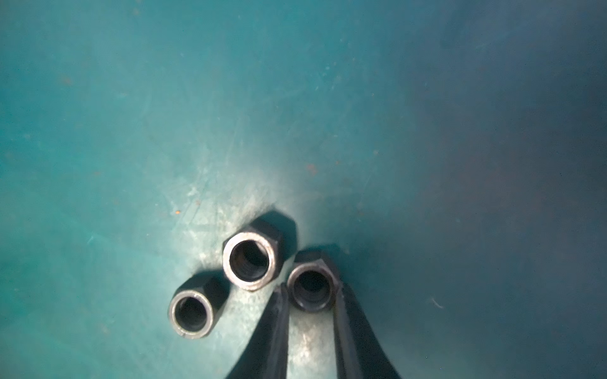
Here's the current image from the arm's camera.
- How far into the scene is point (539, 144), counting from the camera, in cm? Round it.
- About 9 centimetres
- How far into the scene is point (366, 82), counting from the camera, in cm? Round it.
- About 9 centimetres
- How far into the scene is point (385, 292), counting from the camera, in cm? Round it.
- About 9 centimetres
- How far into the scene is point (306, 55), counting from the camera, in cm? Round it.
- About 9 centimetres
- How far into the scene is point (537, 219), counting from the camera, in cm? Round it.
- About 9 centimetres
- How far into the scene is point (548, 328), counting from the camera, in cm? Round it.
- About 9 centimetres
